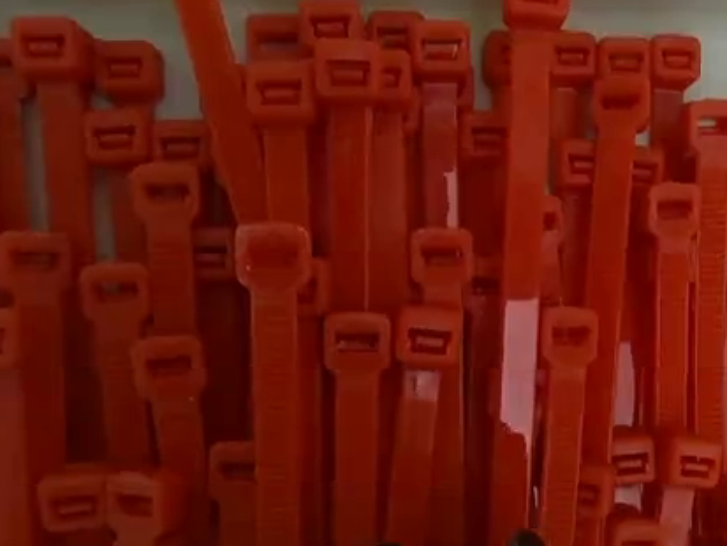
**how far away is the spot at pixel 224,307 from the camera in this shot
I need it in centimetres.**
10.7 centimetres

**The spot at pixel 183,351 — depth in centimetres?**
10.0 centimetres

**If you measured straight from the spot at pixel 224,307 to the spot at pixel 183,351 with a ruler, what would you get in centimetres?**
1.0 centimetres

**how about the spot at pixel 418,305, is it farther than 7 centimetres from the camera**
yes

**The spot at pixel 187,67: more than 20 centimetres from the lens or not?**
no

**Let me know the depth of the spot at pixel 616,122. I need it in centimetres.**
10.8 centimetres

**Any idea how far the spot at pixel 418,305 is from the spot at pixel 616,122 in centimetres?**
4.5 centimetres

